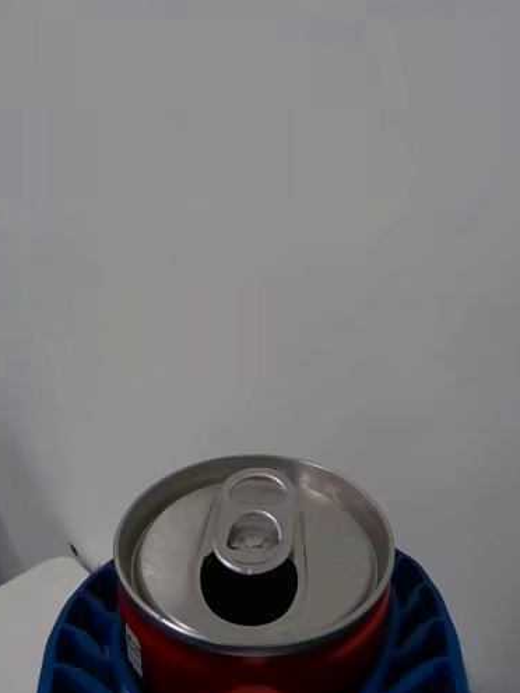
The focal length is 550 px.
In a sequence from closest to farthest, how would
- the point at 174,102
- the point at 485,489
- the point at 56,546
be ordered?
1. the point at 485,489
2. the point at 174,102
3. the point at 56,546

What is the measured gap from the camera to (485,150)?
0.175m

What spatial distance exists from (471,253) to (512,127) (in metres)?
0.040

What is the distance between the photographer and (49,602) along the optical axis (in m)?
0.688

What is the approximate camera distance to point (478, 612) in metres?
0.237

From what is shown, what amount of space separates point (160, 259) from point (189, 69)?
11.3 cm

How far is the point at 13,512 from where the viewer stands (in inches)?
44.31

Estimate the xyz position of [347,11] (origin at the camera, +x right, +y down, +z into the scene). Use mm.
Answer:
(30, -116, 196)

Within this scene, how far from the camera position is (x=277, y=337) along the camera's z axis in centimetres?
28.2

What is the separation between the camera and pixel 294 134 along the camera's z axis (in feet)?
0.762

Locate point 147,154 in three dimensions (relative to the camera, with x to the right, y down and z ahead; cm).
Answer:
(-6.4, -10.9, 31.8)

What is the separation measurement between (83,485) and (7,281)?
9.95 inches

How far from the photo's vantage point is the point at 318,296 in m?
0.251

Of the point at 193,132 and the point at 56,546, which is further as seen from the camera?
the point at 56,546

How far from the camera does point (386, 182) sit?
0.675ft

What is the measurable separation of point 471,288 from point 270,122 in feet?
0.368

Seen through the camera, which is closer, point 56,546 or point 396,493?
point 396,493
